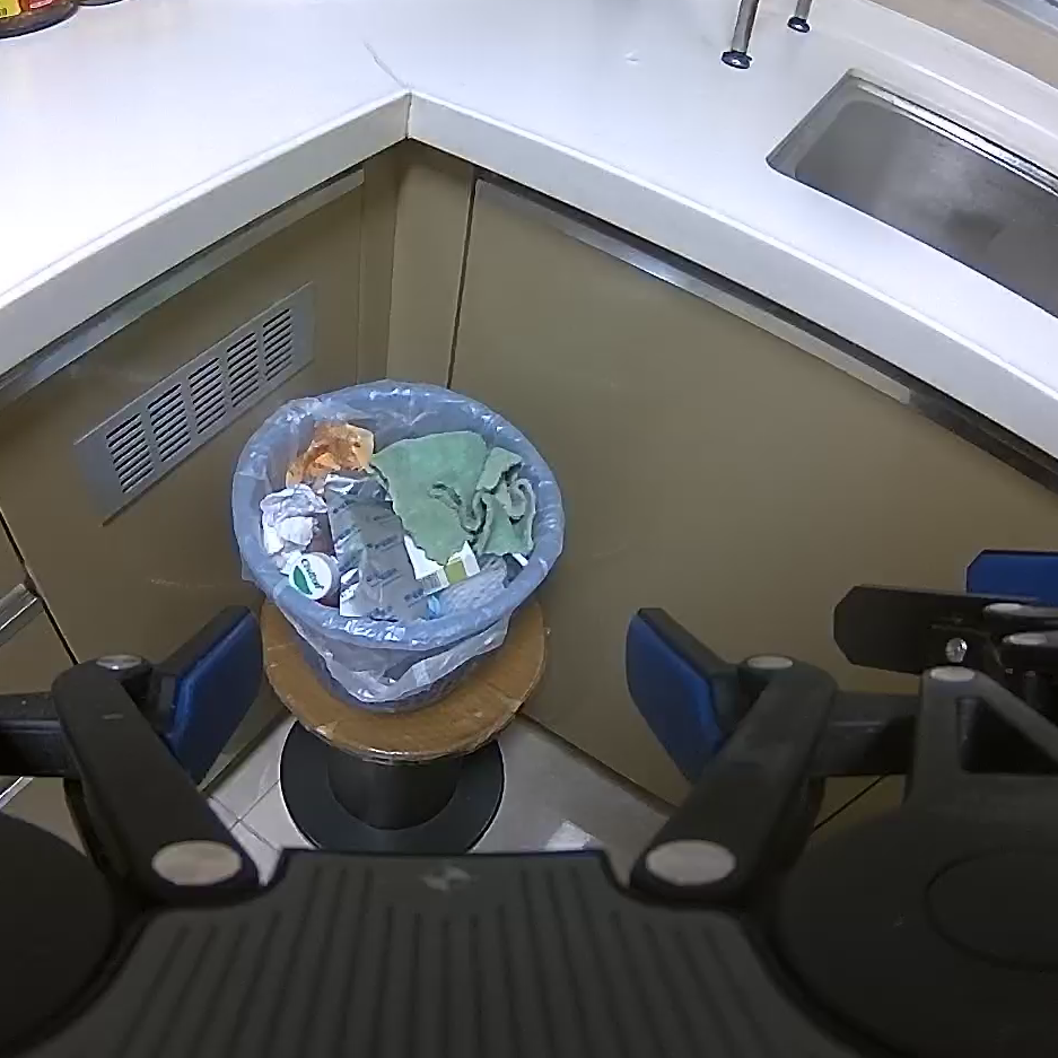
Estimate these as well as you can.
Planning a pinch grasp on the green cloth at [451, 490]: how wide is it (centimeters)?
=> 11 cm
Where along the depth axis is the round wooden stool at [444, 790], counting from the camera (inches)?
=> 39 in
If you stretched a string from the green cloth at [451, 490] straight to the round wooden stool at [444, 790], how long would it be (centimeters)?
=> 53 cm
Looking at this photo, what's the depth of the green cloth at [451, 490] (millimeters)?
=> 645 mm
